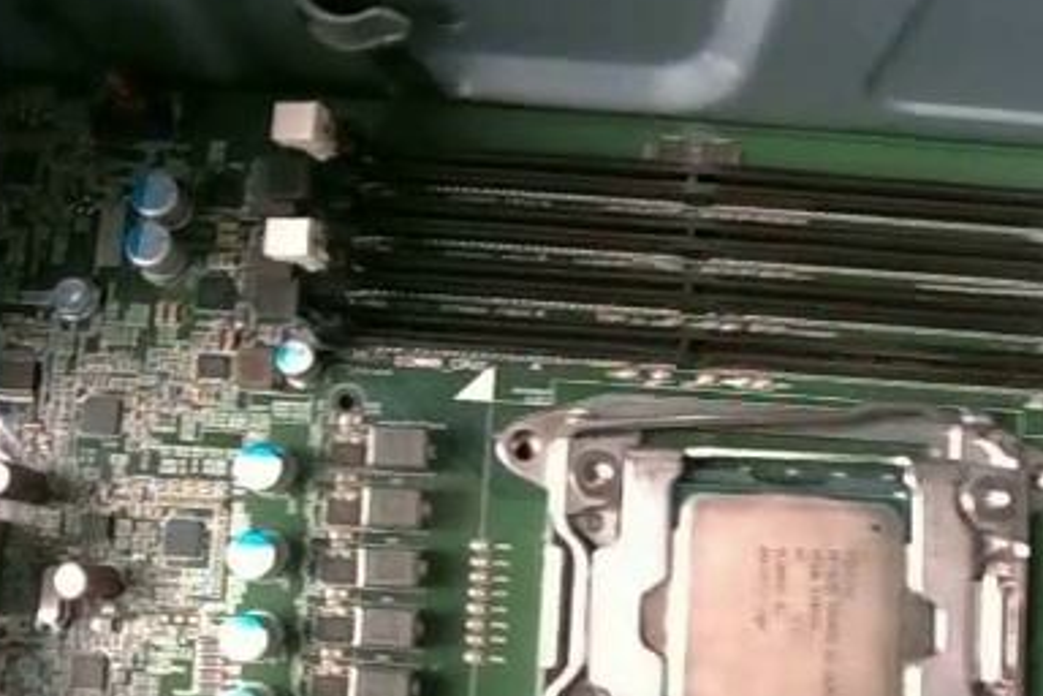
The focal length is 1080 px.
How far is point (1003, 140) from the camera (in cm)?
19.9
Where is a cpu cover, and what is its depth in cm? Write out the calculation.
Pixel: (962, 621)
Edge pixels: (543, 612), (1026, 635)
Size in the image = sqrt((1026 - 543)^2 + (635 - 612)^2) = 484 px
Real size ≈ 8.4 cm
Distance from the camera = focal length * real size / size in the image = 1080 * 8.4 / 484 = 18.7 cm
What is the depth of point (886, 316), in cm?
19.4
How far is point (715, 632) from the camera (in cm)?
18.2
